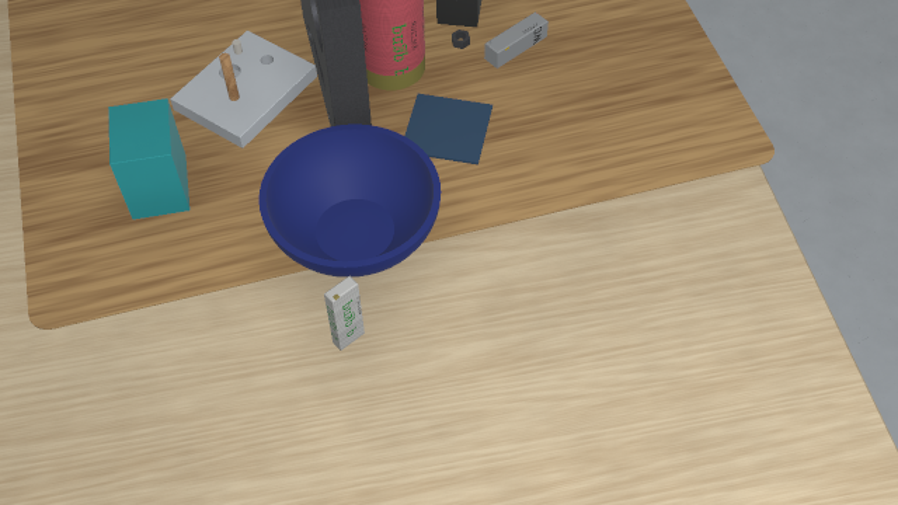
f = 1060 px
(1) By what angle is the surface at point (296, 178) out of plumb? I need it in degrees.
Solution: 32
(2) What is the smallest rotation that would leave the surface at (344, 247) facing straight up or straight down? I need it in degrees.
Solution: 0
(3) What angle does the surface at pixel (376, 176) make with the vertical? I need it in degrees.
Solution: 44
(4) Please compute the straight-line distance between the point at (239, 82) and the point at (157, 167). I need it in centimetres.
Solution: 12
